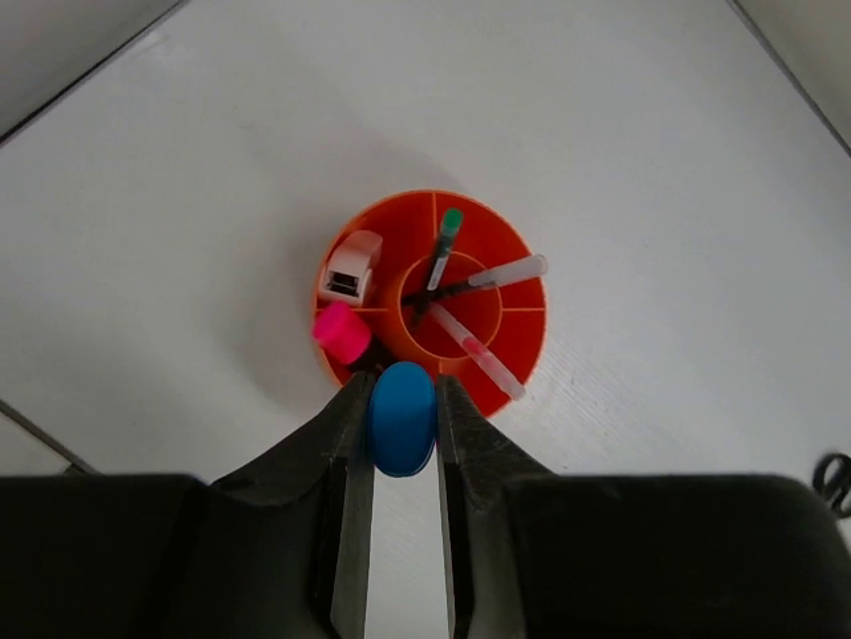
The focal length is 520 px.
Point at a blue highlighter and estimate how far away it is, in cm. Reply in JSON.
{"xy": [402, 420], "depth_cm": 11.7}
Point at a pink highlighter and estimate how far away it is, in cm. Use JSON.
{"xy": [343, 332], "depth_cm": 28.4}
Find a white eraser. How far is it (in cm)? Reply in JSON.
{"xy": [354, 266], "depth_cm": 30.1}
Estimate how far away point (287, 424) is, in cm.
37.2
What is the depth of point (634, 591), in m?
0.030
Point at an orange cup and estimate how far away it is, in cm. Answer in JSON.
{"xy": [523, 324], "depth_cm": 33.9}
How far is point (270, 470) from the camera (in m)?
0.080
